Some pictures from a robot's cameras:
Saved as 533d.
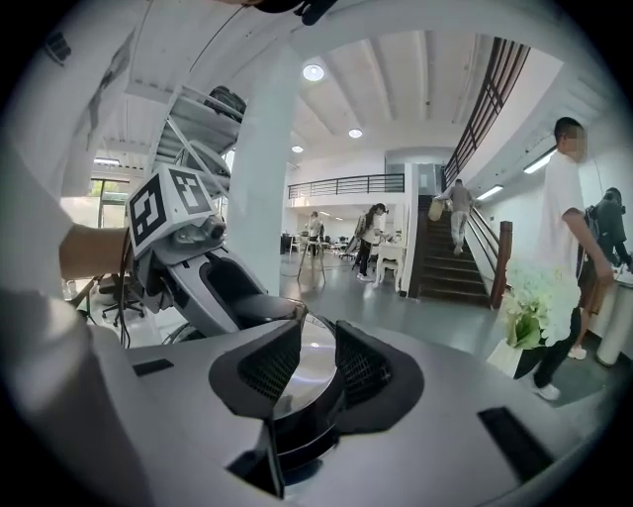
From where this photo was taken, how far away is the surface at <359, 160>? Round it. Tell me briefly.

Around 6.2 m.

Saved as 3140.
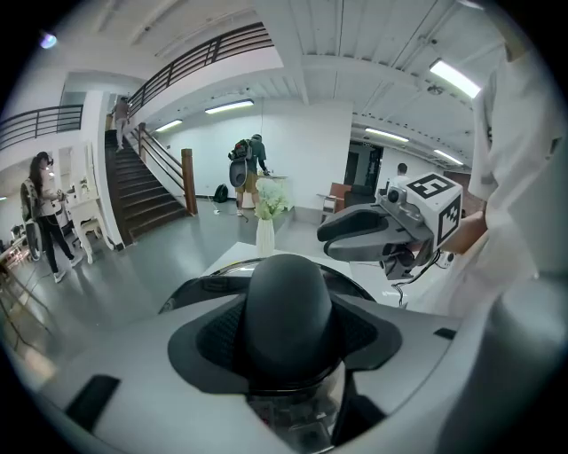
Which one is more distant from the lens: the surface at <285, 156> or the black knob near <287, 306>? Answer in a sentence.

I think the surface at <285, 156>.

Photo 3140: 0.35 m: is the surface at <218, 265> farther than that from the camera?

yes

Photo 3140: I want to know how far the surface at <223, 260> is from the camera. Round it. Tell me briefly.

0.6 m.

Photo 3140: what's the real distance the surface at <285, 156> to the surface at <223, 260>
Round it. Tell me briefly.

About 2.9 m apart.

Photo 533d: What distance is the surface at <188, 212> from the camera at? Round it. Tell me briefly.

0.1 m.

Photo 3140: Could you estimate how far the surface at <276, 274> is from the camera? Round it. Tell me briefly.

Looks like 0.1 m.

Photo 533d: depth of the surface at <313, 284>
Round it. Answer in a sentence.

It's roughly 2.6 m from the lens.

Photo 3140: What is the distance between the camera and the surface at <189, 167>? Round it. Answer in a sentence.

Its depth is about 2.1 m.

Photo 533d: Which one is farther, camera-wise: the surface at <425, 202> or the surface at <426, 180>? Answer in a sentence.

I'd go with the surface at <426, 180>.

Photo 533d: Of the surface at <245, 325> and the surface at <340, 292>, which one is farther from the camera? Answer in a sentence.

The surface at <340, 292> is further away.

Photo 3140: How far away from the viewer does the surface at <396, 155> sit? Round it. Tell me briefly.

3.9 m or so.

